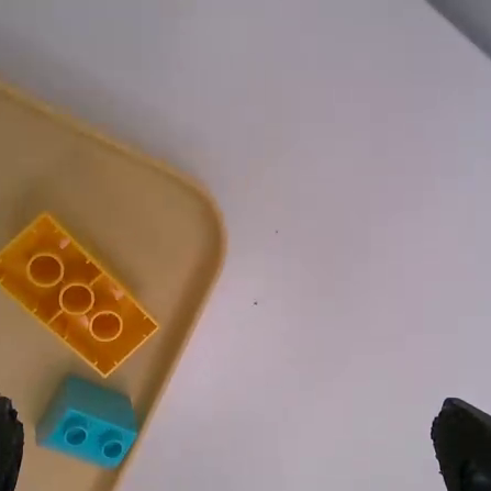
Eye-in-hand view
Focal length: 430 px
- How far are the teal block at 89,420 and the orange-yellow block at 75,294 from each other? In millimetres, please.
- 52 millimetres.
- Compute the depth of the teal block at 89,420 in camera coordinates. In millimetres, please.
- 175 millimetres.
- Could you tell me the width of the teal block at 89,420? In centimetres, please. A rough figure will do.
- 4 centimetres.
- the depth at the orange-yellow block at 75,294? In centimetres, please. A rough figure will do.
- 17 centimetres.
